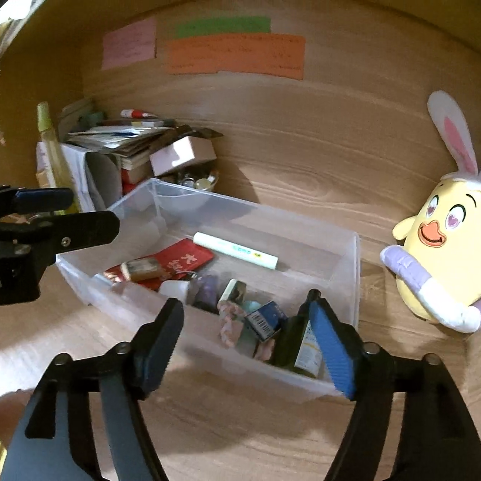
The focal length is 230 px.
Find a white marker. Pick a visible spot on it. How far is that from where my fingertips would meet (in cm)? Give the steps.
Where the fingertips would meet: at (247, 308), depth ≈ 12.9 cm
White marker: at (235, 251), depth ≈ 26.9 cm
Forward = object depth − fingertip depth = 26.9 − 12.9 = 14.0 cm
Right of the fingertips ≈ -1.2 cm
Down from the fingertips ≈ -3.0 cm
Distance = √(forward² + right² + down²) = √(14.0² + (-1.2)² + (-3.0)²) = 14.4 cm
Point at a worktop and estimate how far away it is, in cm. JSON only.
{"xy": [249, 437], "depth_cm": 13.4}
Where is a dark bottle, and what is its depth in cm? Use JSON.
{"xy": [296, 348], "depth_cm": 15.8}
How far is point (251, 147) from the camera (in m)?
0.32
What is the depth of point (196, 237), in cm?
28.2
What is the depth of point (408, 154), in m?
0.23
